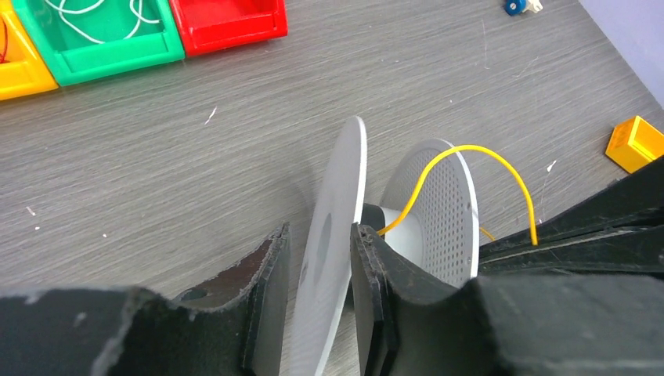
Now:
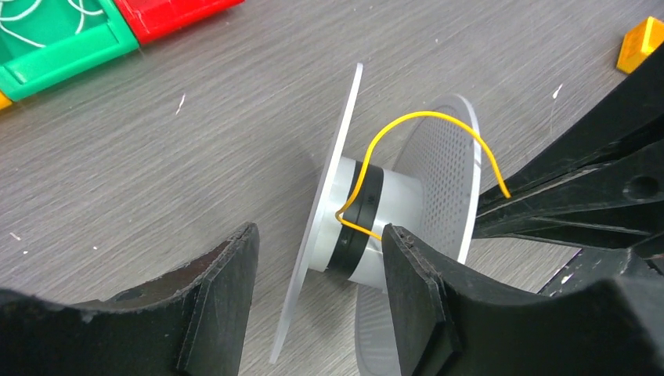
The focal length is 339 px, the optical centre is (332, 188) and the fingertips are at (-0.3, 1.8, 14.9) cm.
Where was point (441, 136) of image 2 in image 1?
[444, 185]
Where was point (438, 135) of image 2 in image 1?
[441, 184]
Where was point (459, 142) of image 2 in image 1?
[459, 193]
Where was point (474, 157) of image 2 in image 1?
[472, 208]
